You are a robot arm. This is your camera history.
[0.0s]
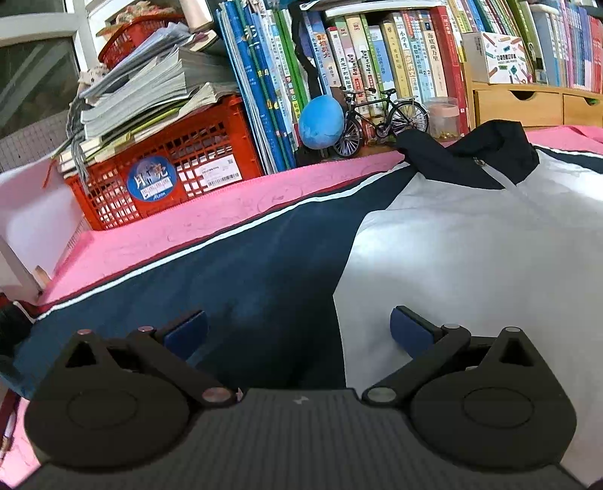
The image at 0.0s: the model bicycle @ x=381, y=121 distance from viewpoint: 15.4 in.
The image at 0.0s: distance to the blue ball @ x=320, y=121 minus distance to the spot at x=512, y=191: 5.6 in.
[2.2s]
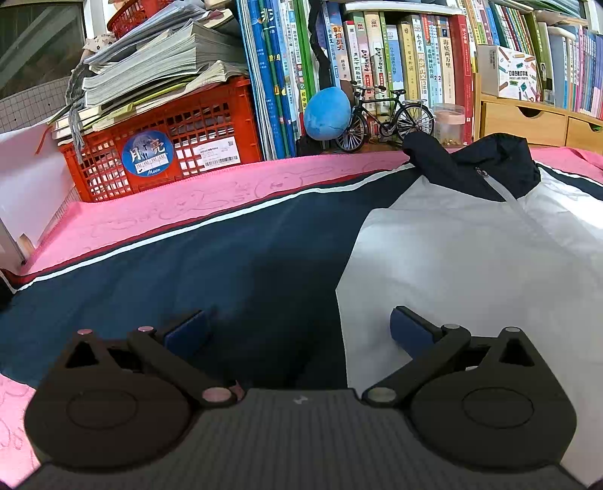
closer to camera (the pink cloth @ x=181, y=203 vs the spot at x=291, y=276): The spot at x=291, y=276.
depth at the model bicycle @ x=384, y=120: 15.4 in.
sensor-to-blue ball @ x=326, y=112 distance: 13.4 in.
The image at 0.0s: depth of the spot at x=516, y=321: 4.2 in.
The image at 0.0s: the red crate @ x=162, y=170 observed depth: 15.5 in.
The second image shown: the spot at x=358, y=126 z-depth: 14.9 in.
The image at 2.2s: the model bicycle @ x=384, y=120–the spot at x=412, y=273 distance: 12.5 in.
